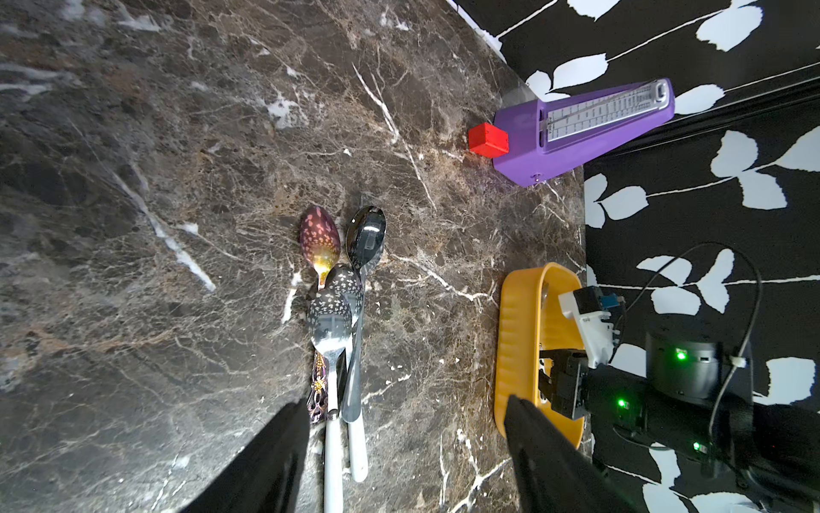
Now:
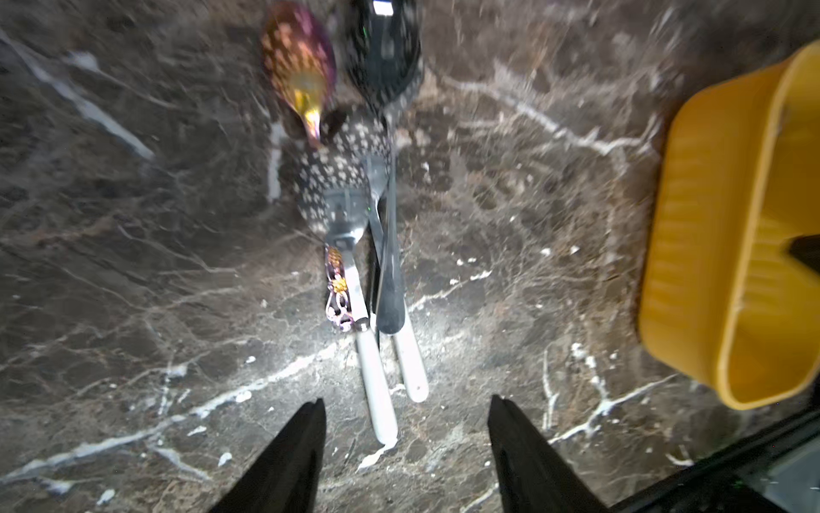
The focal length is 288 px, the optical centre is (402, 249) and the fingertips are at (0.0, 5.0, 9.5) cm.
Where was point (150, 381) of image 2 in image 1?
[155, 474]
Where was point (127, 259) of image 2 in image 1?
[173, 363]
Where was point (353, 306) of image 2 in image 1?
[328, 400]
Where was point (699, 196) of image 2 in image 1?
[516, 330]
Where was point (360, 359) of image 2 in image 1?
[325, 444]
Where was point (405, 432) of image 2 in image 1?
out of view
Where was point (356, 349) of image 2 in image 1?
[322, 436]
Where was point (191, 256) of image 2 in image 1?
[220, 361]
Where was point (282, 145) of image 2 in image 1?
[298, 286]
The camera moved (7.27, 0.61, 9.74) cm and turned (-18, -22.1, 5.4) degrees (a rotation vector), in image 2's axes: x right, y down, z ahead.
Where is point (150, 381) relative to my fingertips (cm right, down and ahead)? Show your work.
Same point in image 1: (155, 474)
Lens distortion: small
Corrected for the turn = (155, 474) rotated by (18, 22.1, -5.4) degrees = (338, 339)
Disparity in x = 338 - 150 = 188 px
Pixels from centre = 338 - 402 = -64 px
Depth = (focal length · move right - pixels from centre · move ahead) / disparity = (288 · 7.27 - (-64) · 9.74) / 188 = (2093.76 - (-623.36)) / 188 = 2717.12 / 188 = 14.5 cm
Right of the camera ≈ -12.7 cm
Down from the camera ≈ 6.2 cm
From the fingertips = (right, down, depth) - fingertips = (-12.7, 6.2, 14.5) - (0.0, 5.0, 9.5) = (-12.7, 1.2, 5.0) cm
Between the fingers? no
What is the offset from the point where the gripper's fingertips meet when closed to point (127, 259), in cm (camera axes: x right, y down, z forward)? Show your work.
Same point in image 1: (173, 363)
Lens distortion: small
Corrected for the turn = (173, 363) rotated by (18, 22.1, -5.4) degrees = (331, 267)
Disparity in x = 331 - 127 = 204 px
Pixels from centre = 331 - 402 = -71 px
Depth = (focal length · move right - pixels from centre · move ahead) / disparity = (288 · 7.27 - (-71) · 9.74) / 204 = (2093.76 - (-691.54)) / 204 = 2785.3 / 204 = 13.7 cm
Right of the camera = (x - centre x) · depth / focal length = (127 - 402) · 13.7 / 288 = -13.1 cm
Down from the camera = (y - centre y) · depth / focal length = (259 - 249) · 13.7 / 288 = 0.5 cm
From the fingertips = (right, down, depth) - fingertips = (-13.1, 0.5, 13.7) - (0.0, 5.0, 9.5) = (-13.1, -4.5, 4.2) cm
Between the fingers? no
